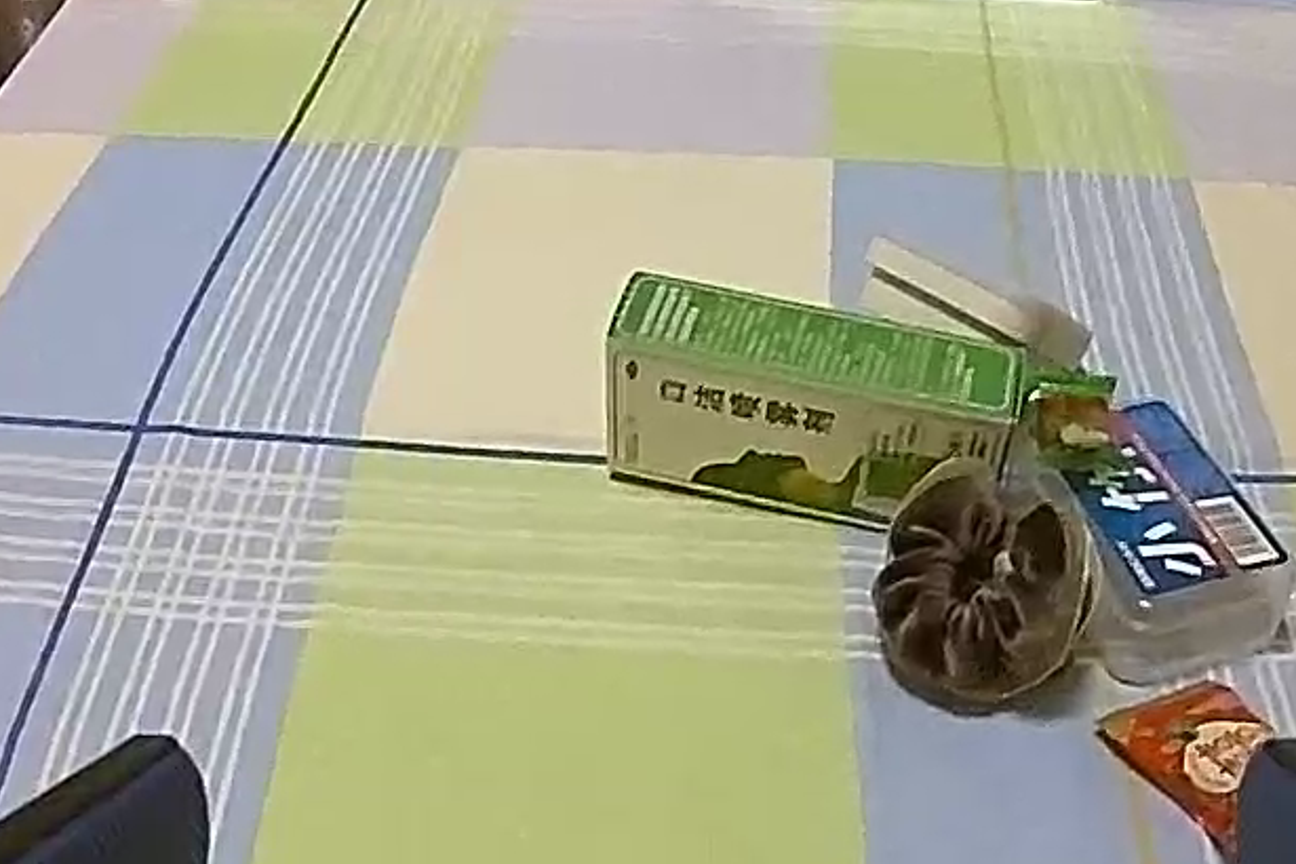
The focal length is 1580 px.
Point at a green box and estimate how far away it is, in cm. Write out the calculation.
Pixel: (723, 388)
Edge pixels: (607, 369), (1006, 448)
Apparent span = √((1006 − 607)² + (448 − 369)²) = 407 px
True span ≈ 11.2 cm
Distance = focal length × true span ÷ apparent span = 1580 × 11.2 ÷ 407 = 43.5 cm
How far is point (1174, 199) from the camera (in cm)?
60.1
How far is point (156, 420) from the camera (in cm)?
47.5
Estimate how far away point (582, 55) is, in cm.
66.7
